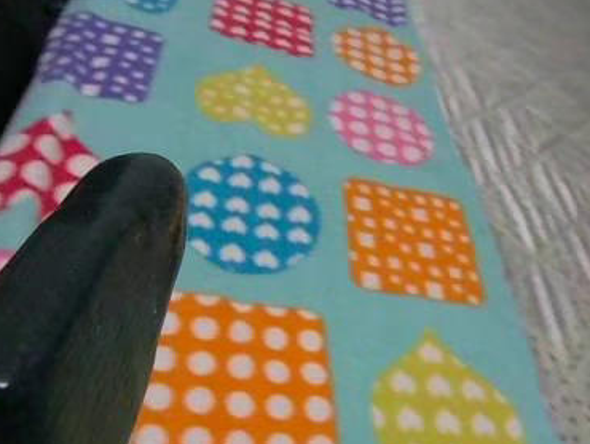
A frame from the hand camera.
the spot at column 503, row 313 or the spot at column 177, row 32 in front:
the spot at column 503, row 313
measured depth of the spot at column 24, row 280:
68 mm
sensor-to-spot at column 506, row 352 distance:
548 mm
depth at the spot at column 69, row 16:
677 mm
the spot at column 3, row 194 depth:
488 mm
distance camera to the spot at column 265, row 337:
487 mm
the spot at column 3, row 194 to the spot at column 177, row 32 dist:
305 mm
